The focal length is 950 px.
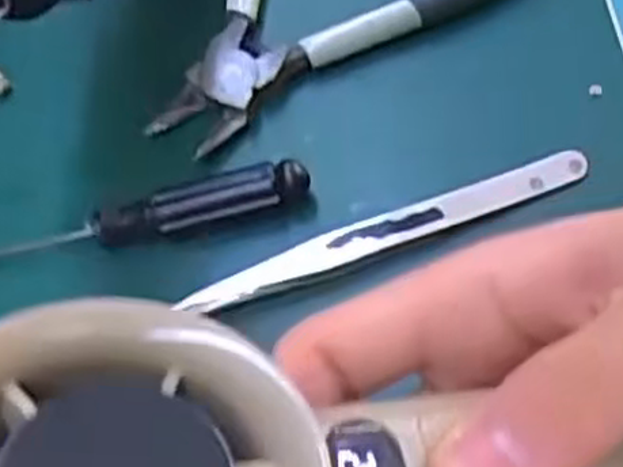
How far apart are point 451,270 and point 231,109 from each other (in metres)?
0.135

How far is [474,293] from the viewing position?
182mm

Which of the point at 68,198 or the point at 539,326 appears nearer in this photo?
the point at 539,326

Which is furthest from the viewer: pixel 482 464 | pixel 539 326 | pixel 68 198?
pixel 68 198

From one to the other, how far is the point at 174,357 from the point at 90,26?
0.199 m

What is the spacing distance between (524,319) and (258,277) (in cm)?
10.7

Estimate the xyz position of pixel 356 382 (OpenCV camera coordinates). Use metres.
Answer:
(0.010, 0.030, 0.193)

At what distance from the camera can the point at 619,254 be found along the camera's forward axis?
17.8 cm

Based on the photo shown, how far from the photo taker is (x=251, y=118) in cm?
30.3

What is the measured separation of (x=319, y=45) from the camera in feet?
0.986

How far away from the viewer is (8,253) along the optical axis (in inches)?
11.69

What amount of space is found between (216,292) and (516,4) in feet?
0.466

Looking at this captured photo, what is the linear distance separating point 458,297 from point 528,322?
0.014 m

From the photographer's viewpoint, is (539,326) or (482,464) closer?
(482,464)

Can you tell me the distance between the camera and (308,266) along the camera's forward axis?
0.273m

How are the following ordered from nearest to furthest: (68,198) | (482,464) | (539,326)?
(482,464)
(539,326)
(68,198)

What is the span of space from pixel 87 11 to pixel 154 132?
58 millimetres

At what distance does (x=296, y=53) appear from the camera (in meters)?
0.303

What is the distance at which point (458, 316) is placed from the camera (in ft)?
0.601

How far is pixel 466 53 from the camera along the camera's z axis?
32.4 cm

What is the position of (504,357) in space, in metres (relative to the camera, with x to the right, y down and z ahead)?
(0.039, 0.025, 0.184)

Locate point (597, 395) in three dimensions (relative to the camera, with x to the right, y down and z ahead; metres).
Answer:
(0.048, 0.027, 0.154)
